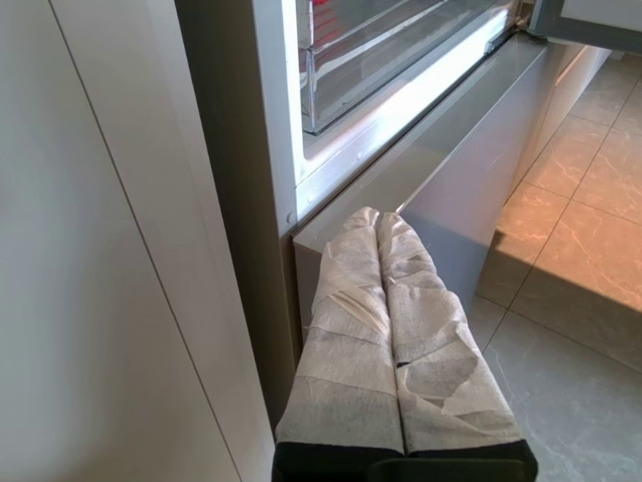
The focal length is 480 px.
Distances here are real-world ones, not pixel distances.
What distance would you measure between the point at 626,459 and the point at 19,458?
1.209m

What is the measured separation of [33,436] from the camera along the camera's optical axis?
306 millimetres

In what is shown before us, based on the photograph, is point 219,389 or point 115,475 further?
point 219,389

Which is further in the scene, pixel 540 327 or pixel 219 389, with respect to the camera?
pixel 540 327

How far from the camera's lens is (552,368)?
3.969ft

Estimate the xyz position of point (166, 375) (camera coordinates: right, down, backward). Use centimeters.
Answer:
(-13.0, 11.3, -40.1)

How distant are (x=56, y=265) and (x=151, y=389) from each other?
0.531 ft

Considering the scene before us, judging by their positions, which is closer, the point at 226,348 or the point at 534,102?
the point at 226,348

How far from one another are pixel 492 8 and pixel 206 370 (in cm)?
63.0

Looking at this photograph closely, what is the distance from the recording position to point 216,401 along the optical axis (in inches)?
19.37

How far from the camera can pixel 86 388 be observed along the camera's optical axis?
0.327 metres

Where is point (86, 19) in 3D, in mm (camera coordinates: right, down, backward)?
(-110, -104, -229)

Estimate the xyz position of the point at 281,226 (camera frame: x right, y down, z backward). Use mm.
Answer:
(-35, -13, -414)

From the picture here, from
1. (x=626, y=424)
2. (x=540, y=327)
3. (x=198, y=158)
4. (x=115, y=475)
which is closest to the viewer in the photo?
(x=198, y=158)

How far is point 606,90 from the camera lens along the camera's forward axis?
2.177 m

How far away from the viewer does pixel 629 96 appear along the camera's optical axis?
2146 millimetres

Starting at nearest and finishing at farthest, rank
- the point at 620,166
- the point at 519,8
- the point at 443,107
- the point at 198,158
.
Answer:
1. the point at 198,158
2. the point at 443,107
3. the point at 519,8
4. the point at 620,166

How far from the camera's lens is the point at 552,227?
1566 mm

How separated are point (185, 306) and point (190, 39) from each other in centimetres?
19.6

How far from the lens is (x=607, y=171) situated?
1.769 meters

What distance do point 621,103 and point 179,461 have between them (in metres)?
2.338

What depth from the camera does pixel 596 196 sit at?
1670mm

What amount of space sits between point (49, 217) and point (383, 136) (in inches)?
14.02
